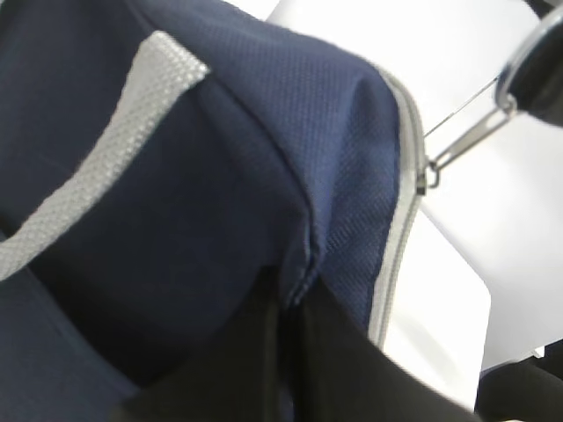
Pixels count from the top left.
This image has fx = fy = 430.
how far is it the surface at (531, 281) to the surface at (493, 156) 20.6 cm
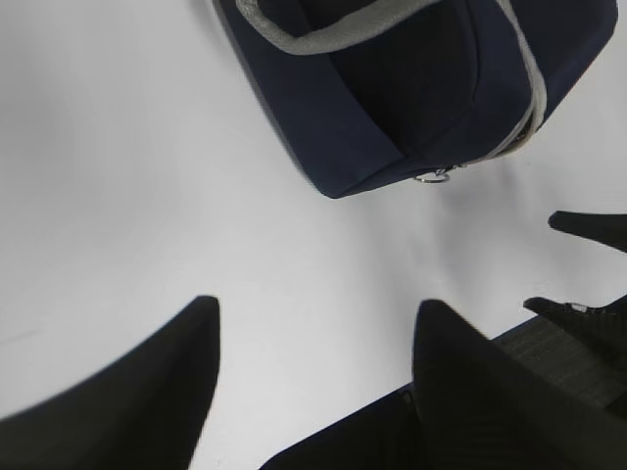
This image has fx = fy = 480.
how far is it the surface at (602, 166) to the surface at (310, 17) 35.5 cm
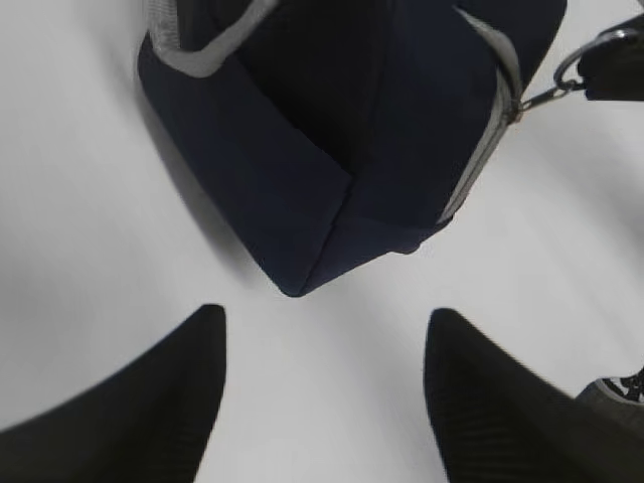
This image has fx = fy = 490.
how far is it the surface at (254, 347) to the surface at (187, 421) 27.0 cm
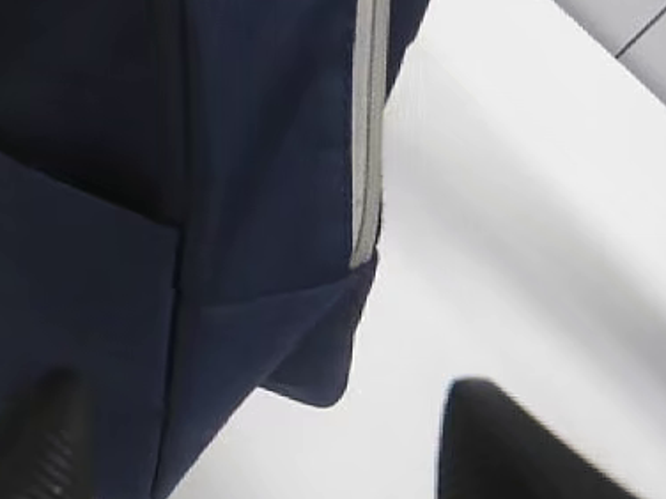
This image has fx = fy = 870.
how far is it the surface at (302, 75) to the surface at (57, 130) 6.2 cm
